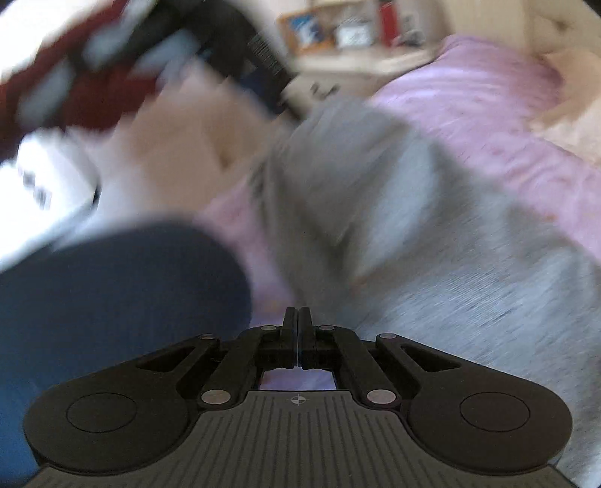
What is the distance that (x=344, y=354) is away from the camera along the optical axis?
7.7 cm

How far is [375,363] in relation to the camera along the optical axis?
7.1 cm

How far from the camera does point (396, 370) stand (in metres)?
0.07

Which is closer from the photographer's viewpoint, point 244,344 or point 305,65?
point 244,344

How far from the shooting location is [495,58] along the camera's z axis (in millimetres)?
435

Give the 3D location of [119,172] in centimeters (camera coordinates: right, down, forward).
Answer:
(-62.5, -27.0, 81.5)

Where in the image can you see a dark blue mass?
[113,300]

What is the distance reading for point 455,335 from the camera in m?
0.14

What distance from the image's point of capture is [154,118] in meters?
0.81

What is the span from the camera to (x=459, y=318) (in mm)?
138

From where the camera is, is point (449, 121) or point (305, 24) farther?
point (305, 24)

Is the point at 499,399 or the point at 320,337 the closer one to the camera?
the point at 499,399

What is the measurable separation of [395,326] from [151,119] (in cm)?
100.2

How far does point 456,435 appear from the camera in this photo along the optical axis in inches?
1.56

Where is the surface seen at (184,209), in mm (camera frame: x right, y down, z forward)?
(-430, -149, 997)

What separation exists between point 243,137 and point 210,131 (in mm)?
133

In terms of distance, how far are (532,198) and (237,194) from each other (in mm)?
301

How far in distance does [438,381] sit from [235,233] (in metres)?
0.23
